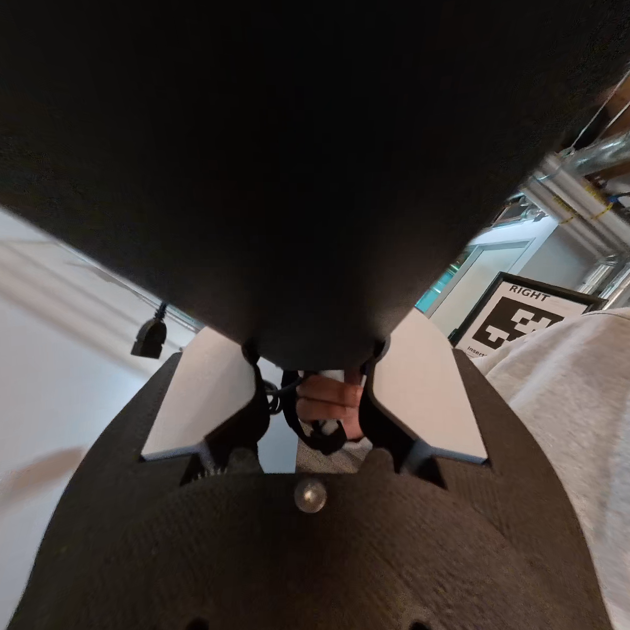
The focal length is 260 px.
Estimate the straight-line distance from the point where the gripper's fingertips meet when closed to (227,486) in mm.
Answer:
104

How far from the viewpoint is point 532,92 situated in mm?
29

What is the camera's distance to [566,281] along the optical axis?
2711 millimetres

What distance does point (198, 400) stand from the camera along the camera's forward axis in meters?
0.073

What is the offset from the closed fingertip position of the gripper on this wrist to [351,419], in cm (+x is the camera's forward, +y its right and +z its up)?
(8.1, 3.2, -9.7)

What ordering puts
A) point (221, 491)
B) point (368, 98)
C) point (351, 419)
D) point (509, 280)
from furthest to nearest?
1. point (509, 280)
2. point (351, 419)
3. point (221, 491)
4. point (368, 98)

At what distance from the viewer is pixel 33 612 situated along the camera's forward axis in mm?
40

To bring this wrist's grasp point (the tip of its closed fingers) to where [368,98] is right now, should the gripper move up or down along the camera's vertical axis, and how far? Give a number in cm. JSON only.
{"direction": "up", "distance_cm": 1.6}

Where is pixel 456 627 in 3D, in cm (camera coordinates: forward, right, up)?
(3.6, 2.0, -4.3)

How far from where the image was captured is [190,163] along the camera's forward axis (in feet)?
0.125

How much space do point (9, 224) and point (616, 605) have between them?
0.637 meters

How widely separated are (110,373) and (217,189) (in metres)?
0.249

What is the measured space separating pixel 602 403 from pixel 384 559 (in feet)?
1.006

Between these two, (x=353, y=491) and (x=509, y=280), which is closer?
(x=353, y=491)

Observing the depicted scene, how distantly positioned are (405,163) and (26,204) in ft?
0.192

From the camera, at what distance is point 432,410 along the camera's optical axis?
71 mm

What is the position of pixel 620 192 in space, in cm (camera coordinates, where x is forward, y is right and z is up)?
(227.7, 263.6, 105.6)

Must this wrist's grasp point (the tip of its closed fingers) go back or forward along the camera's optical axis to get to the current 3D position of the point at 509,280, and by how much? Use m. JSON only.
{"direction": "forward", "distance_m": 0.638}

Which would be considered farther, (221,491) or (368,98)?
(221,491)

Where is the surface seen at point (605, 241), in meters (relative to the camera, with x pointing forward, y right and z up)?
(2.336, 2.564, 0.654)

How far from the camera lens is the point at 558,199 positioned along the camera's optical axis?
227.9 cm

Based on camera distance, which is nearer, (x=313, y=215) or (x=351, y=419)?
(x=313, y=215)

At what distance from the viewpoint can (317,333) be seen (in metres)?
0.088

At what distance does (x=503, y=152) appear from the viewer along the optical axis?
1.32 inches

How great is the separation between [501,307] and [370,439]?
2.873 ft

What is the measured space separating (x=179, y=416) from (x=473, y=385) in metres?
0.083

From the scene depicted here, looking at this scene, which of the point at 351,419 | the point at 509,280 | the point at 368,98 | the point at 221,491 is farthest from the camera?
the point at 509,280
